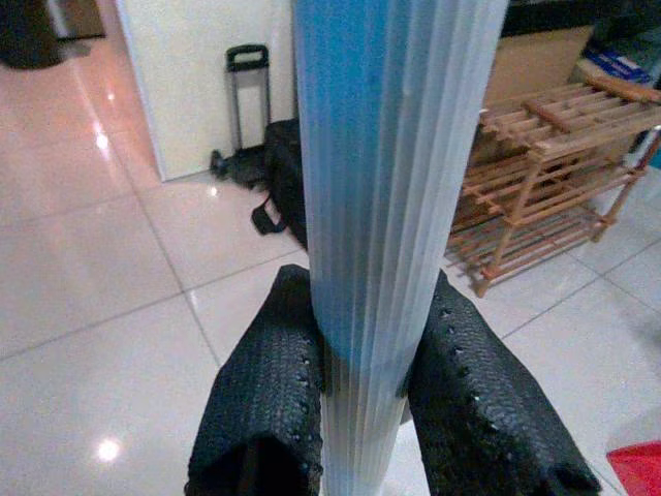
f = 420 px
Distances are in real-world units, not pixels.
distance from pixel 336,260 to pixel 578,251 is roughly 137.2 cm
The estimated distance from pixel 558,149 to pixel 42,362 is 118.1 cm.
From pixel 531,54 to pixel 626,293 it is 67.2 cm.
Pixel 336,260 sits 6.2 cm from the camera.
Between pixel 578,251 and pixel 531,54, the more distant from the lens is pixel 578,251.
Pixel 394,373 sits 7.7 cm from the camera.
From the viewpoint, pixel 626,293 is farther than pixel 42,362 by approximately 19.5 cm.
